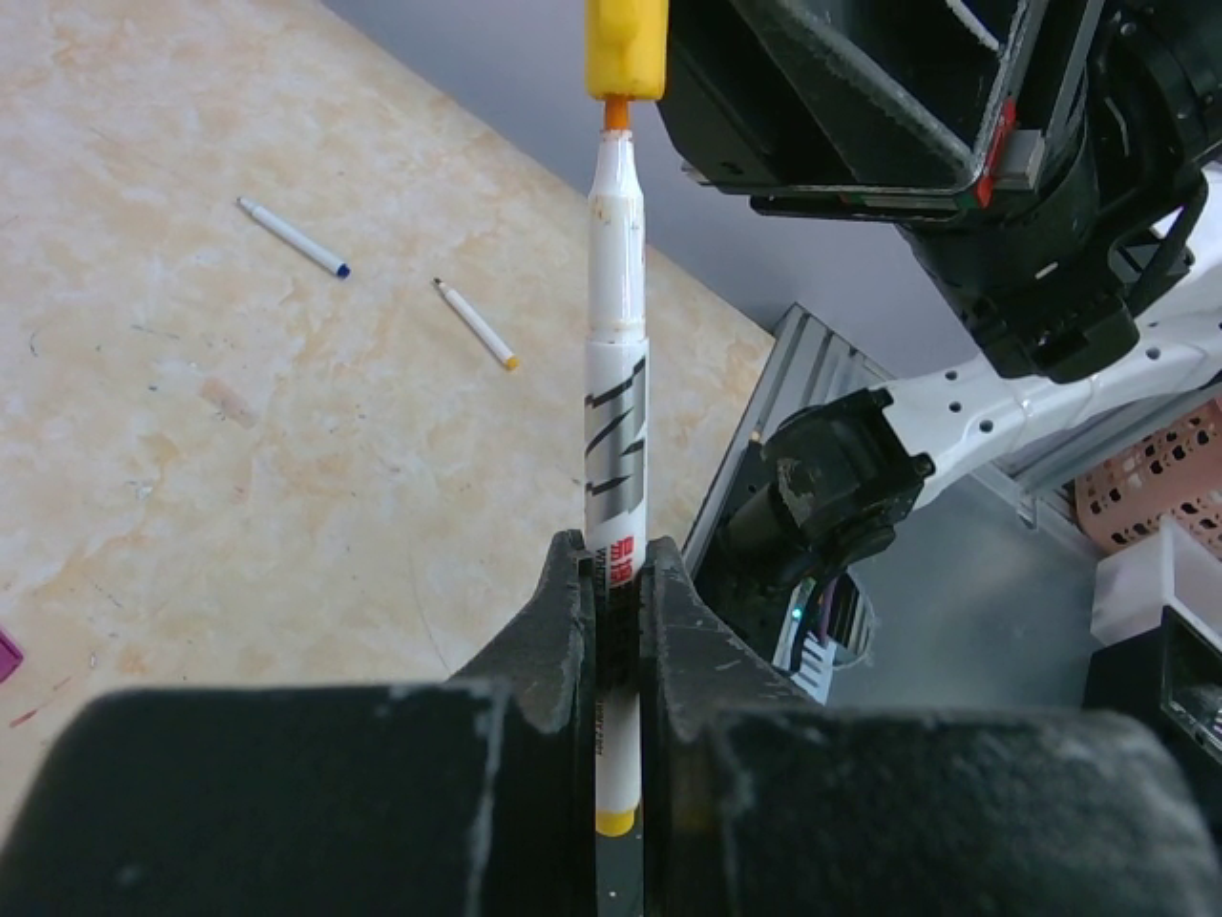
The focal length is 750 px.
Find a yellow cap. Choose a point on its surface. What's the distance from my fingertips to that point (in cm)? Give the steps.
Where the fingertips would meet: at (625, 556), depth ≈ 14.9 cm
Yellow cap: at (617, 67), depth ≈ 9.6 cm
Ahead = object depth - fingertip depth = 9.6 - 14.9 = -5.3 cm
Right of the fingertips ≈ -0.1 cm
Down from the fingertips ≈ -7.0 cm
Straight-line distance = √(ahead² + right² + down²) = √((-5.3)² + (-0.1)² + (-7.0)²) = 8.8 cm
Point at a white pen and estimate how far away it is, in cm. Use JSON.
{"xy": [260, 214], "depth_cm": 48.7}
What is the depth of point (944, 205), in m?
0.142
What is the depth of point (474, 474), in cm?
46.2
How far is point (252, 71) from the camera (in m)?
0.565
